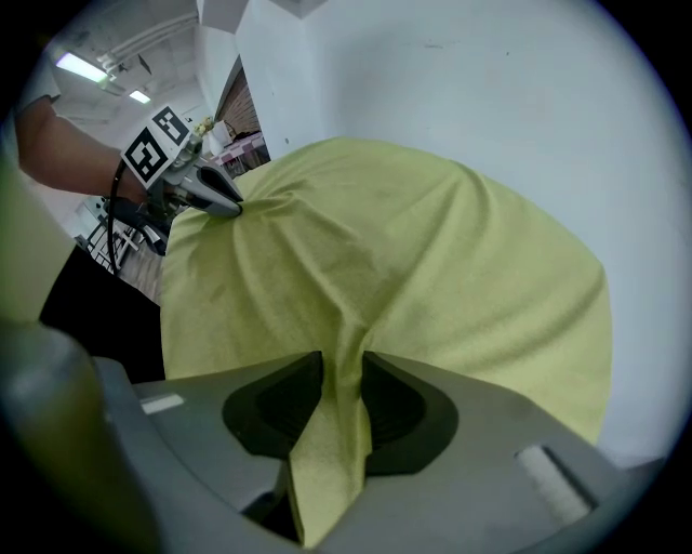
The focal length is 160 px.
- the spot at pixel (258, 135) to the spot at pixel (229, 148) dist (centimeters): 28.2
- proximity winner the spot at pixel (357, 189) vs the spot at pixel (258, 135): spot at pixel (357, 189)
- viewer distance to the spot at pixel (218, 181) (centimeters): 21.3
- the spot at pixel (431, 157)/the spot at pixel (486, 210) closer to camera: spot at pixel (486, 210)
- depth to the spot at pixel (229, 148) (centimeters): 95.4
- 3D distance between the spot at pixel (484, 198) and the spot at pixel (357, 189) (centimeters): 21.1
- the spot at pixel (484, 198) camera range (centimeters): 20.2
